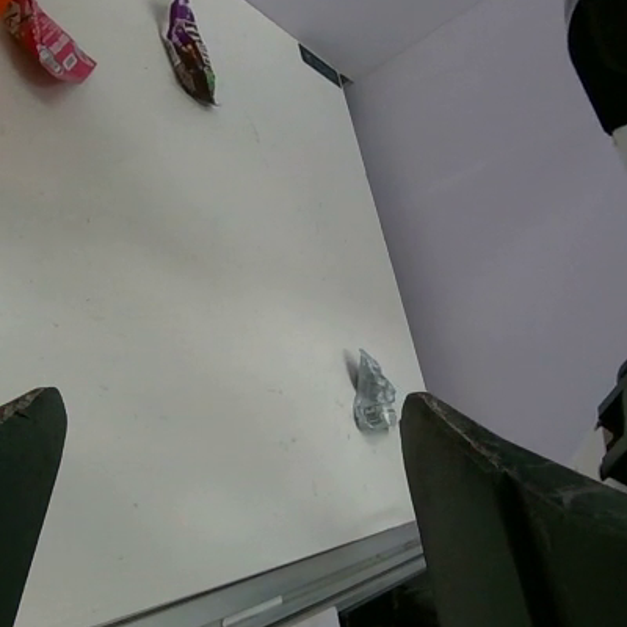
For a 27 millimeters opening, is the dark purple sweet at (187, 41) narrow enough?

No

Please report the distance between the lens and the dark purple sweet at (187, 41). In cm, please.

About 64.6 centimeters

